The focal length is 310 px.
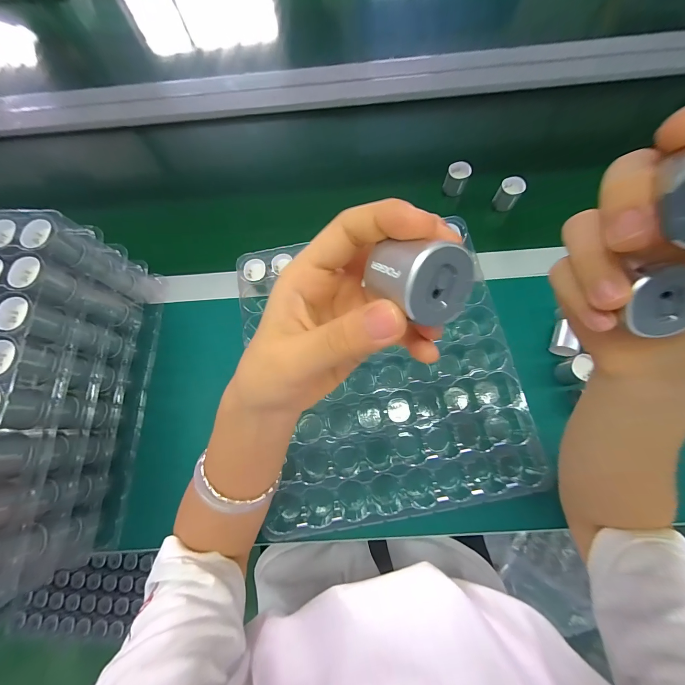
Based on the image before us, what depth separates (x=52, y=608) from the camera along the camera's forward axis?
2.228 feet

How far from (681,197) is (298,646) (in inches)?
12.38

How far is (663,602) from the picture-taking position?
0.201 m

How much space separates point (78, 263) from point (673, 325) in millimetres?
450

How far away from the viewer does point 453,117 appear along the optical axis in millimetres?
1016

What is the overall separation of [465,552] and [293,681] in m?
0.326

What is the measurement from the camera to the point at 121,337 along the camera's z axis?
37.0 cm

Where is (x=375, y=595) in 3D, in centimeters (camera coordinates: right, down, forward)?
(3.1, 23.6, 29.1)

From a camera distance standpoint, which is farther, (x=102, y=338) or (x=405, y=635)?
(x=102, y=338)

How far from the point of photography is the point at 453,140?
1.060m

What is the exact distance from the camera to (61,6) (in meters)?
0.709

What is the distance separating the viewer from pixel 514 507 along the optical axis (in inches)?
12.83

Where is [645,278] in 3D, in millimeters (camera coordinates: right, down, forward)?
(117, -25, 120)

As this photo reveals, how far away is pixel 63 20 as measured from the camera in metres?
0.727

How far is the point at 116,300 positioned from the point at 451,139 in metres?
1.140

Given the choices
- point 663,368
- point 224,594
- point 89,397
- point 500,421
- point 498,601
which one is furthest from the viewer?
point 500,421

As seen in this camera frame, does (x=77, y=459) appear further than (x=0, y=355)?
Yes

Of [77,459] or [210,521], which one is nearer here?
[210,521]

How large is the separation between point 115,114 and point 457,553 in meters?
1.974

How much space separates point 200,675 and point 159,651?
28 millimetres

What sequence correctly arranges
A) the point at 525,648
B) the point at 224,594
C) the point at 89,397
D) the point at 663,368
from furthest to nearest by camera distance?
the point at 89,397
the point at 525,648
the point at 224,594
the point at 663,368

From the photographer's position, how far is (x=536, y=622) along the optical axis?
243mm

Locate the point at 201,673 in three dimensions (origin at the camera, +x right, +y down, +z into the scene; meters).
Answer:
(-0.080, 0.187, 0.176)
